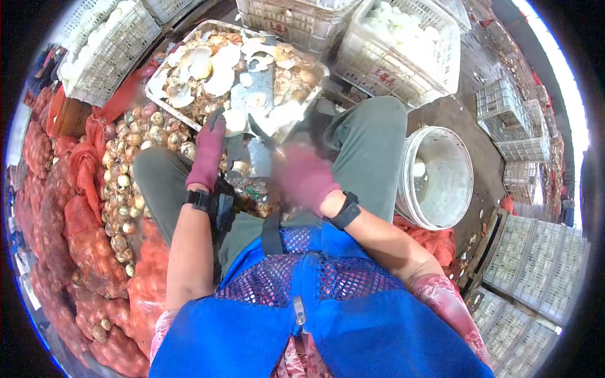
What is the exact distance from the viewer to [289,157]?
33.6cm

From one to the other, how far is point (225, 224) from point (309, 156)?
203 millimetres

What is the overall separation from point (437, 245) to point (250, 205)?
0.828 m

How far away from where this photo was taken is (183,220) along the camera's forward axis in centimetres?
28.4

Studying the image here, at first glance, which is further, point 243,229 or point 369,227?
point 243,229

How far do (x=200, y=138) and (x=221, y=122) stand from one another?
0.176 feet

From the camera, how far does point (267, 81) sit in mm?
432

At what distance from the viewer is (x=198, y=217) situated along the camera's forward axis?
0.297 m

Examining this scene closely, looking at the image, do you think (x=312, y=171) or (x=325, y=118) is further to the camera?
(x=325, y=118)

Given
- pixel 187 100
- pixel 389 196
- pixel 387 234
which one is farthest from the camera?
pixel 187 100

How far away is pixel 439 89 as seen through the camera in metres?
0.374

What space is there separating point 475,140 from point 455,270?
80.1 cm

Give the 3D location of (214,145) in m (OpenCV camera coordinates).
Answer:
(-0.157, -0.088, 0.327)

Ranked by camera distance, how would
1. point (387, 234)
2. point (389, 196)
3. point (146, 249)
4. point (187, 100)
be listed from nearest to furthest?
1. point (387, 234)
2. point (389, 196)
3. point (187, 100)
4. point (146, 249)

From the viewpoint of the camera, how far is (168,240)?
305mm

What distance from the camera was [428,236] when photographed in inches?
28.72

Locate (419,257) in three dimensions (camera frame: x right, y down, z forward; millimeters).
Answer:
(194, 105, 258)

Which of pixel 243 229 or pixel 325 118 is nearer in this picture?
pixel 243 229

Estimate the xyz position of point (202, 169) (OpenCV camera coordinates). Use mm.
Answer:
(-175, -42, 317)

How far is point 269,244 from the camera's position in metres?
0.290

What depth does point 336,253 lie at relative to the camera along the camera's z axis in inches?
10.43

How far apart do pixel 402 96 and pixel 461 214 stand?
42.8cm

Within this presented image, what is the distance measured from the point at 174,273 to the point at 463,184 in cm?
82.1
